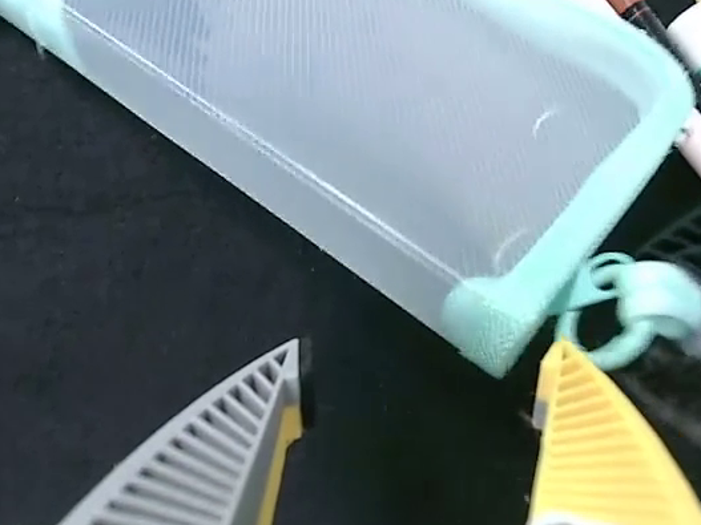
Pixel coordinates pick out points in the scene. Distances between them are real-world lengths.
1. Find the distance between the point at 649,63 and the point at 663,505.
About 17 centimetres.
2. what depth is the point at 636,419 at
9 centimetres.
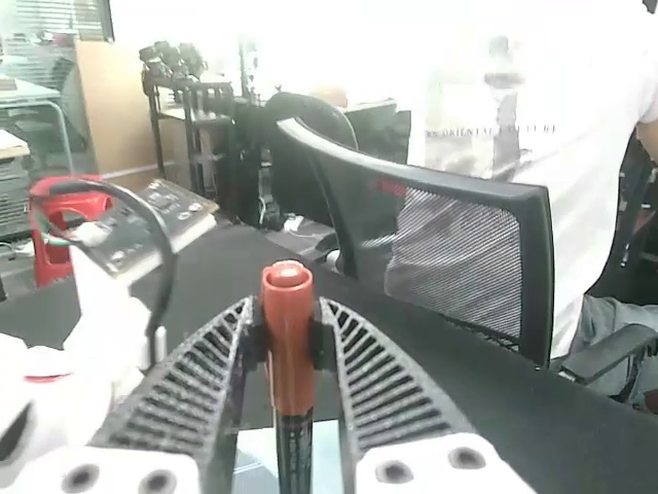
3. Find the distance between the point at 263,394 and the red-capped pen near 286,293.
About 36 centimetres.
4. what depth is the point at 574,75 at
56 centimetres.
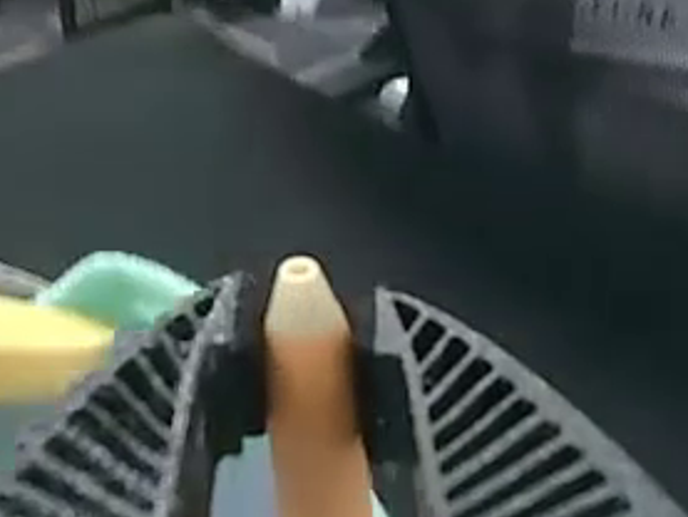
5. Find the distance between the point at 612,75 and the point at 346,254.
About 18 centimetres.
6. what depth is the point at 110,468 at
10 centimetres.
